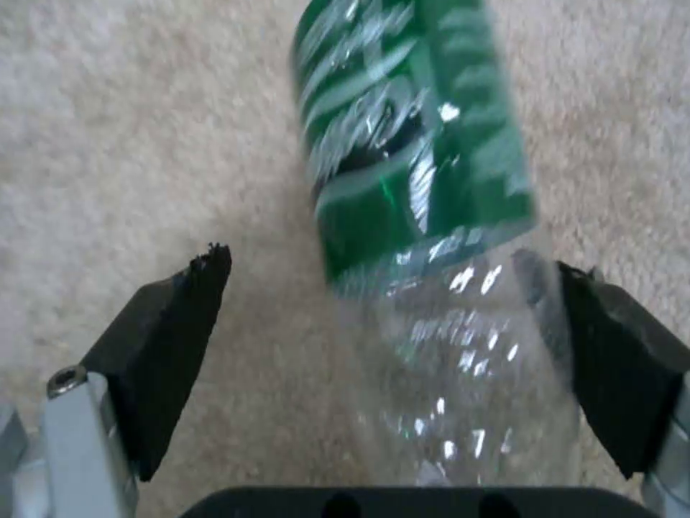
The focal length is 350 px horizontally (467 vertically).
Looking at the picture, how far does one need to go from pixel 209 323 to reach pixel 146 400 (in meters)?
0.035

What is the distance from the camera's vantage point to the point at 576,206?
0.152 m

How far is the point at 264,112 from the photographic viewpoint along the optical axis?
15.2cm

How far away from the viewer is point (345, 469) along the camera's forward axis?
11.8cm

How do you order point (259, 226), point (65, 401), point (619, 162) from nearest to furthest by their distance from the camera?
point (65, 401), point (259, 226), point (619, 162)

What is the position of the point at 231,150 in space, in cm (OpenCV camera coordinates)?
(-4.8, -3.4, 14.7)

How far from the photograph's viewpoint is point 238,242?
13.7cm

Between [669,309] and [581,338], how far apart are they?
84 millimetres

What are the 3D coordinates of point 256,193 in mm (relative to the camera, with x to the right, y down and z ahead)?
(-36, -20, 142)

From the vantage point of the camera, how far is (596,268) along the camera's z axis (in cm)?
14.5

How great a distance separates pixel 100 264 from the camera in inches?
5.15

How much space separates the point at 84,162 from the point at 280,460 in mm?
118

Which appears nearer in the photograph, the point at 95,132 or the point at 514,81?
the point at 95,132

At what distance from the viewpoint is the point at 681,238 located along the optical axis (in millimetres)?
152

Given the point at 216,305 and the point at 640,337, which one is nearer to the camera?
the point at 640,337

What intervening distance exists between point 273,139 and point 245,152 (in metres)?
0.012

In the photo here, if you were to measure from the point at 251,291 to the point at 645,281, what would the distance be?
0.162m

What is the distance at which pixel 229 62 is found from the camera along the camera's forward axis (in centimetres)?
15.8

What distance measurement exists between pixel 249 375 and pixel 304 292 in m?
0.030

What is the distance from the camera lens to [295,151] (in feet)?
0.486

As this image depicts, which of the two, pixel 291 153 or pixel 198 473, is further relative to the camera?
pixel 291 153

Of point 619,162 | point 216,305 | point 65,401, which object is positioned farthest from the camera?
point 619,162

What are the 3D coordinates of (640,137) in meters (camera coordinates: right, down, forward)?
(0.140, -0.043, 0.165)
